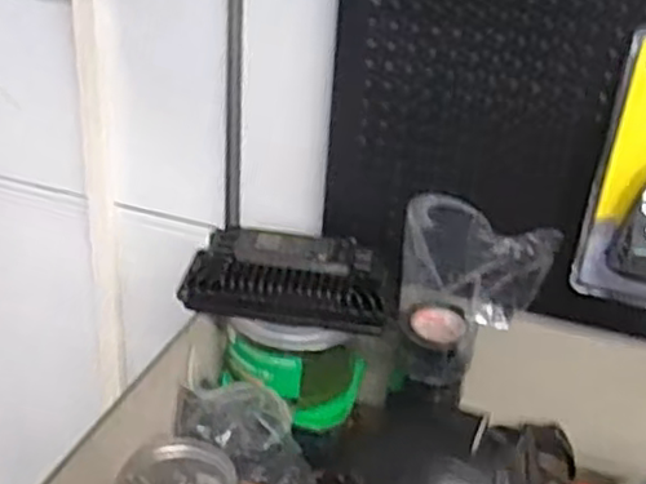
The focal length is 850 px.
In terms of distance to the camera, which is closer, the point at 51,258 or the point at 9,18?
the point at 9,18

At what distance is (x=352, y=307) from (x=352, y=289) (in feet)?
0.05

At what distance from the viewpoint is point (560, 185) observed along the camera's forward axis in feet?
2.15

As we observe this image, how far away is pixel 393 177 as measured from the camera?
2.297 ft

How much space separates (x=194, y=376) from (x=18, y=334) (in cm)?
59.4

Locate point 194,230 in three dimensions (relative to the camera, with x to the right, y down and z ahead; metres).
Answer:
(-0.131, -0.011, 0.853)

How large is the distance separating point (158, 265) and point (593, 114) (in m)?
0.45

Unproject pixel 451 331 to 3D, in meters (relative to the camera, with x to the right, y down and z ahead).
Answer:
(0.103, 0.072, 0.687)

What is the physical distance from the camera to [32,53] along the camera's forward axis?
1.02 meters

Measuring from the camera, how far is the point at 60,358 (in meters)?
1.19

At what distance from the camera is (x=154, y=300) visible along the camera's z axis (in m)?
0.88

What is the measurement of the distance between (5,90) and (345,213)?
21.21 inches

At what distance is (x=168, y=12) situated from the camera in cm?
76.2

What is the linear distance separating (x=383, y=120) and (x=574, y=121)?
14.5cm

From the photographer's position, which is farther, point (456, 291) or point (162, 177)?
point (162, 177)

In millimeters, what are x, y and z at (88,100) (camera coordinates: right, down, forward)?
(-219, -132, 788)

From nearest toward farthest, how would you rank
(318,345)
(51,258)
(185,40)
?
(318,345) → (185,40) → (51,258)

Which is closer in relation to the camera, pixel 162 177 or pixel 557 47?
pixel 557 47

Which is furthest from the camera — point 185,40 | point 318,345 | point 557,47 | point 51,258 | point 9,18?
point 51,258

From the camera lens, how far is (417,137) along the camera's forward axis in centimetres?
68.3

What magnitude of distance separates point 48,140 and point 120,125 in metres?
0.32

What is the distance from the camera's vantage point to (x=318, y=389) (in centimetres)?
71.5

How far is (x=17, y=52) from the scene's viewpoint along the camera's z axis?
40.35 inches
